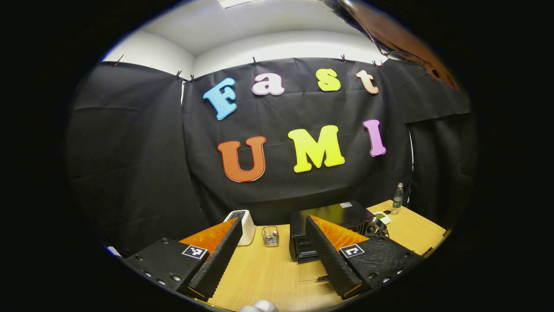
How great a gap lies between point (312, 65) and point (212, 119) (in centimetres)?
83.3

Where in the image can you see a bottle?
(397, 197)

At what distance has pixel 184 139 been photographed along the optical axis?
2.481ft

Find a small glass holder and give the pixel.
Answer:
(270, 236)

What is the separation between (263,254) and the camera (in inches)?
18.55

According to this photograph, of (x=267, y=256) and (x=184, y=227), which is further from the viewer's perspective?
(x=184, y=227)

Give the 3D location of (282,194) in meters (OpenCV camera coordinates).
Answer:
(0.040, 0.236, 0.776)

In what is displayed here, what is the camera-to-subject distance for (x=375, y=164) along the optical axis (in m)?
0.747

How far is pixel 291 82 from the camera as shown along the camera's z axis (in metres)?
0.786

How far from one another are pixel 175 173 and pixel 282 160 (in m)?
0.641

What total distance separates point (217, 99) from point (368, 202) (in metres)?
1.320

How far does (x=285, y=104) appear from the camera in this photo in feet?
2.580

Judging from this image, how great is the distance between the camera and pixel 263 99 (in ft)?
2.593

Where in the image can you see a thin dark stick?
(323, 278)

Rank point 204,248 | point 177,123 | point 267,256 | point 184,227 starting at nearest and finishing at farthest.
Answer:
1. point 204,248
2. point 267,256
3. point 184,227
4. point 177,123

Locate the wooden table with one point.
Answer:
[264,273]

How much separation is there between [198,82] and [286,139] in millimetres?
859

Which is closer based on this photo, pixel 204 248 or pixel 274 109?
pixel 204 248

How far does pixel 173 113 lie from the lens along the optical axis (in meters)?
0.659

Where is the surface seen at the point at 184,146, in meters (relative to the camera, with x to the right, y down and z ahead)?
(-0.578, -0.088, 0.735)

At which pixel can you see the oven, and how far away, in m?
(333, 213), 0.470 m

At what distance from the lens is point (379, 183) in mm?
754
